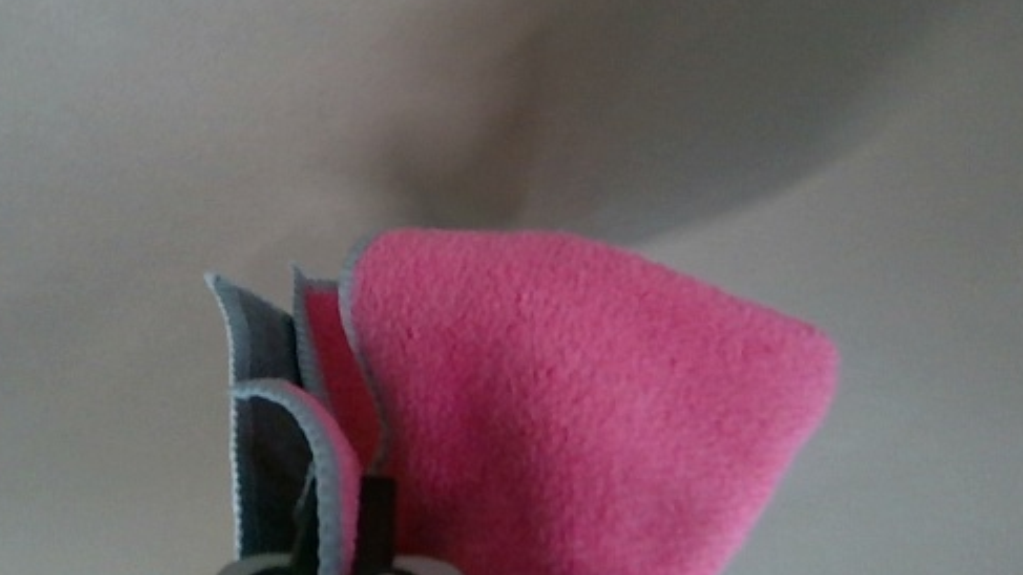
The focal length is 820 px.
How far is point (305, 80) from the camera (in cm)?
24.6
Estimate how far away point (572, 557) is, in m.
0.141
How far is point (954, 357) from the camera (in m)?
0.308
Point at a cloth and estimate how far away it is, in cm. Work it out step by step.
Position in the image: (572, 418)
Opposite edges: (342, 344), (759, 511)
Size in pixels = sqrt((759 - 342)^2 + (511 - 344)^2) = 449 px
True size: about 8.4 cm
Depth = focal length * true size / size in pixels = 820 * 8.4 / 449 = 15.3 cm
